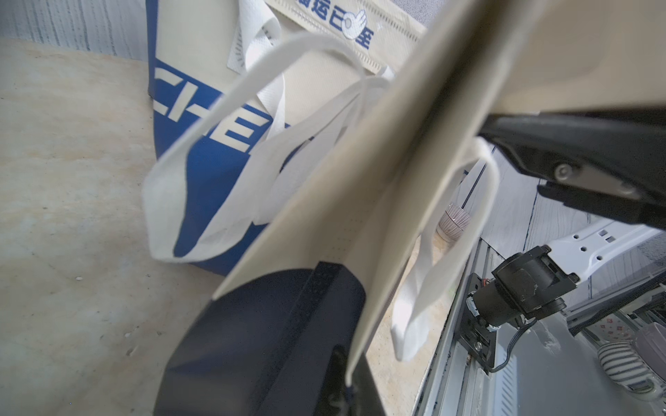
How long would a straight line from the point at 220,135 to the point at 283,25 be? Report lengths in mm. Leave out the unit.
74

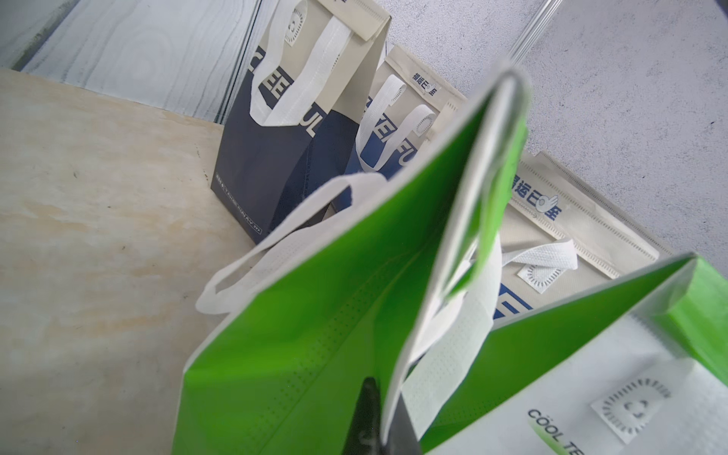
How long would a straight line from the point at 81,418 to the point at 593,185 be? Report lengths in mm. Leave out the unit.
906

